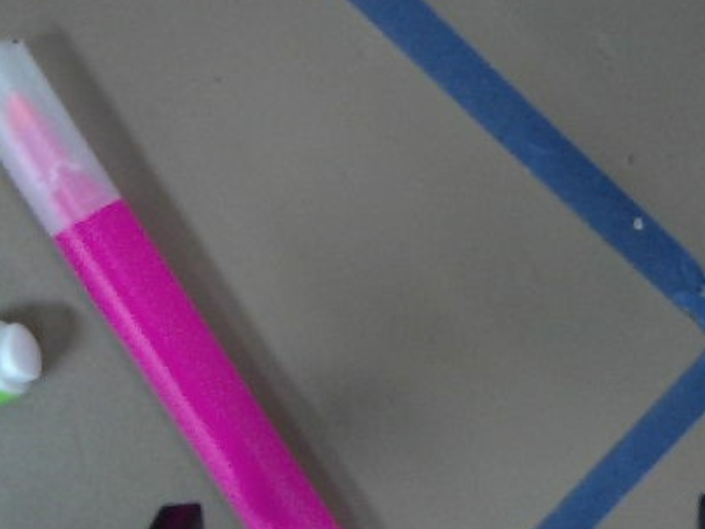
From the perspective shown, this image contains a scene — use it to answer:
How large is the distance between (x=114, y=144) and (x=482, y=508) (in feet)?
0.347

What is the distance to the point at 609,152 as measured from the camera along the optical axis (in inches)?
6.27

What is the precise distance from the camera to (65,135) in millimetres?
149

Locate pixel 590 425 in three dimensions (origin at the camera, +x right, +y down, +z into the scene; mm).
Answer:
(50, 34, 169)

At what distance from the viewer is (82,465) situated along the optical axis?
0.556ft

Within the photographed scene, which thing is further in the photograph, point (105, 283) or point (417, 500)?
point (417, 500)

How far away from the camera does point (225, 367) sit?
158 mm

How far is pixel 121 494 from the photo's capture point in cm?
17.1

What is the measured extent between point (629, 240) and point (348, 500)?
0.079m

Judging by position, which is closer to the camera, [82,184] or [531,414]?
[82,184]

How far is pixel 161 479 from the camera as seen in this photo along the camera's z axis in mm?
170

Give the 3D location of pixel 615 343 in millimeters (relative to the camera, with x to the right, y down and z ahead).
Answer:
(54, 16, 166)

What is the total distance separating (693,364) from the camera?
16.7 cm

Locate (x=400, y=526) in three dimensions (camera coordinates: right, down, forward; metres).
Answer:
(0.010, 0.055, 0.173)

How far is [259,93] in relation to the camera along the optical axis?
6.17 inches

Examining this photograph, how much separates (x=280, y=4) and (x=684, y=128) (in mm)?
83

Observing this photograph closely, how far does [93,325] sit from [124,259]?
0.071 ft

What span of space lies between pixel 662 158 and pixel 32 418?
0.137 m

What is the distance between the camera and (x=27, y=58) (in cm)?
15.0
